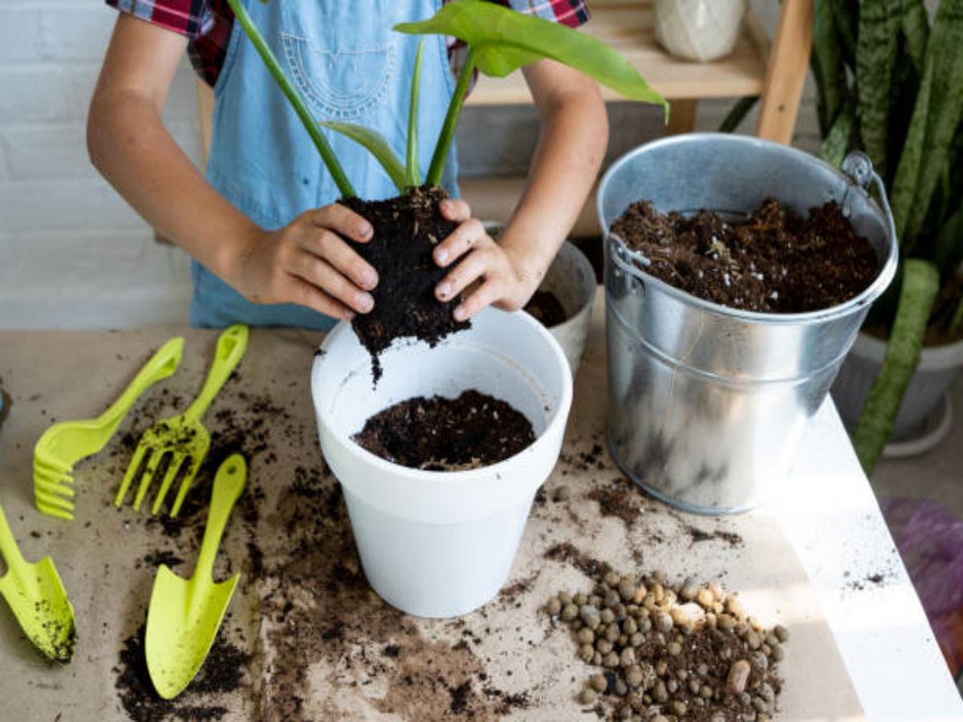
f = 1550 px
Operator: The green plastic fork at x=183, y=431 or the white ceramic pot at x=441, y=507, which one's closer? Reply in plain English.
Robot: The white ceramic pot is in front.
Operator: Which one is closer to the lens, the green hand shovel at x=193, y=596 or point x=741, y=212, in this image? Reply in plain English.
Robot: That would be the green hand shovel at x=193, y=596.
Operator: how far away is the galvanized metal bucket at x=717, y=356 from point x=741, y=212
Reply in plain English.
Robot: Around 0.24 m, point to point.
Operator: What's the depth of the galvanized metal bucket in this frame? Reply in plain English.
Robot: Maybe 1.19 m.
